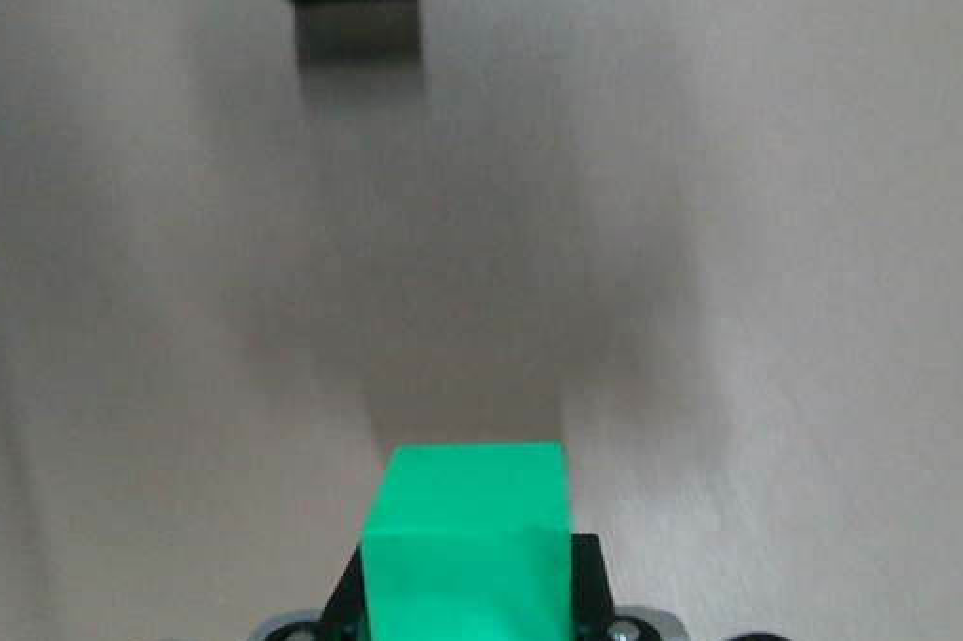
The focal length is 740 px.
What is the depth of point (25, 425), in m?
0.208
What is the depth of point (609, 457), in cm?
19.6
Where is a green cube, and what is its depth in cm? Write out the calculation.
Pixel: (467, 531)
Endpoints: (364, 577), (570, 571)
Apparent size = √((570 - 364)² + (577 - 571)²) = 206 px
True size ≈ 3.5 cm
Depth = focal length · true size / apparent size = 740 · 3.5 / 206 = 12.6 cm
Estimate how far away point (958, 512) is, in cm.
18.9
